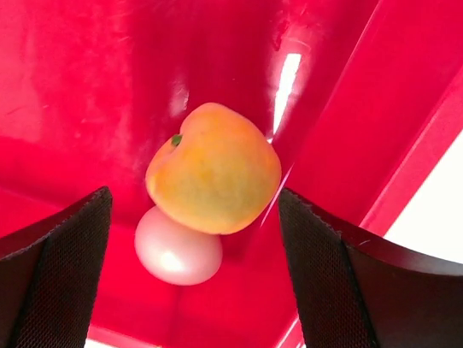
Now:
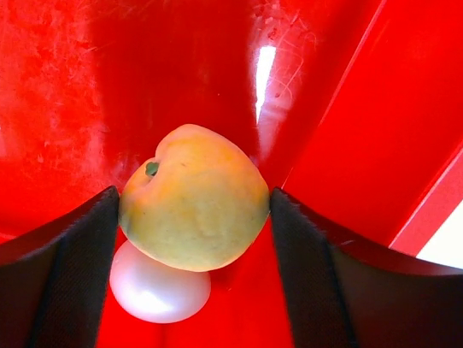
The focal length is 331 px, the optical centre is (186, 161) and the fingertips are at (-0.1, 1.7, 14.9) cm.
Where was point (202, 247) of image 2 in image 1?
[218, 206]
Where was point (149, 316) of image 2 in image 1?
[167, 277]
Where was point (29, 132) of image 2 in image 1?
[69, 111]
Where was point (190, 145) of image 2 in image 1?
[209, 118]
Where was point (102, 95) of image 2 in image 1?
[133, 79]
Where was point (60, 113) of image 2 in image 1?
[96, 94]
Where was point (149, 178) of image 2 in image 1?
[174, 147]
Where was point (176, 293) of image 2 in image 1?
[192, 256]
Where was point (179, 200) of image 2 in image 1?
[198, 163]
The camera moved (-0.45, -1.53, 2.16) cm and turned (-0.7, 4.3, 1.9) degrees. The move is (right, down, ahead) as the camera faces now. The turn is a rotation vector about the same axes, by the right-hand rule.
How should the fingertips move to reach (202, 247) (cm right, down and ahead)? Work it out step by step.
Match in image 1: (218, 206)
Lens distortion: small
Without the rotation = (218, 206) rotated by (0.7, -4.3, -1.9) degrees = (194, 201)
Shift in y = 201 - 247 = -46 px
Pixels from centre = 201 - 161 = 40 px
Depth = (focal length × move down - pixels from centre × move ahead) / shift = (331 × (-1.53) - 40 × 2.16) / (-46) = (-506.43 - 86.4) / (-46) = -592.83 / (-46) = 12.9 cm
Right of the camera = (x - centre x) × depth / focal length = (202 - 186) × 12.9 / 331 = 0.6 cm
Down from the camera = (y - centre y) × depth / focal length = (247 - 161) × 12.9 / 331 = 3.4 cm
Offset = (right, down, depth) - fingertips = (0.6, 3.4, 12.9) - (-0.1, 1.7, 14.9) = (0.7, 1.7, -2.0) cm
If I closed now, would that point be between the fingertips? maybe
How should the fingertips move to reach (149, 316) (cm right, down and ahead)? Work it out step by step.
Match in image 1: (167, 277)
Lens distortion: small
Without the rotation = (167, 277) rotated by (0.7, -4.3, -1.9) degrees = (146, 274)
Shift in y = 274 - 316 = -42 px
Pixels from centre = 274 - 161 = 113 px
Depth = (focal length × move down - pixels from centre × move ahead) / shift = (331 × (-1.53) - 113 × 2.16) / (-42) = (-506.43 - 244.08) / (-42) = -750.51 / (-42) = 17.9 cm
Right of the camera ≈ -2.0 cm
Down from the camera ≈ 8.6 cm
Offset = (right, down, depth) - fingertips = (-2.0, 8.6, 17.9) - (-0.1, 1.7, 14.9) = (-1.9, 6.9, 3.0) cm
If I closed now, would that point be between the fingertips? no
